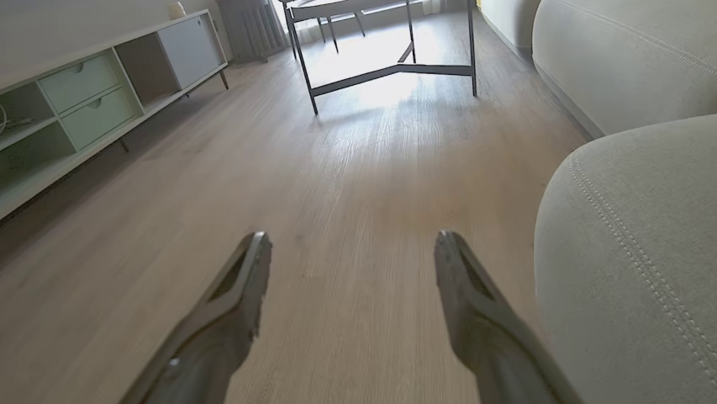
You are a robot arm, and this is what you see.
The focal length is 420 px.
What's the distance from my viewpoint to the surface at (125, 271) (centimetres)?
roughly 109.7 centimetres
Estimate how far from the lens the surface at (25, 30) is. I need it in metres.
roughly 1.698 metres
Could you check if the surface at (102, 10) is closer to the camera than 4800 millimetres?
yes
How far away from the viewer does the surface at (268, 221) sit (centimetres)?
roughly 113.5 centimetres
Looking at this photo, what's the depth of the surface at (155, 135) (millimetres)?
roughly 2125 millimetres
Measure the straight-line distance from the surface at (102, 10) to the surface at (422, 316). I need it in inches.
roughly 92.7 inches
